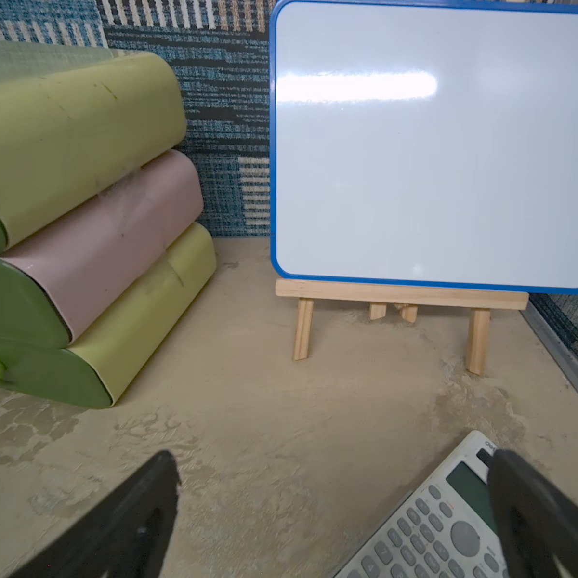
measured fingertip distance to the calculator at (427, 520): 0.176 m
